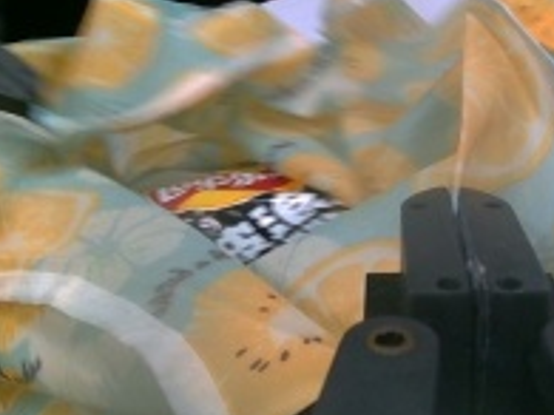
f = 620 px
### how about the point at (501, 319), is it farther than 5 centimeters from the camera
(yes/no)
yes

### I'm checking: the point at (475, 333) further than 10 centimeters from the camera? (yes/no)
no

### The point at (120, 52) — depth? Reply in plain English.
Its depth is about 24.6 centimeters.

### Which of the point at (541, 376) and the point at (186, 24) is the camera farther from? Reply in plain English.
It would be the point at (186, 24).

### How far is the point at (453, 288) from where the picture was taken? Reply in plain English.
It's about 8.1 centimeters away.

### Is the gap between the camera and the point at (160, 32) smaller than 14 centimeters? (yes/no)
no

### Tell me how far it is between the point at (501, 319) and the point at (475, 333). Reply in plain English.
roughly 0.4 centimeters

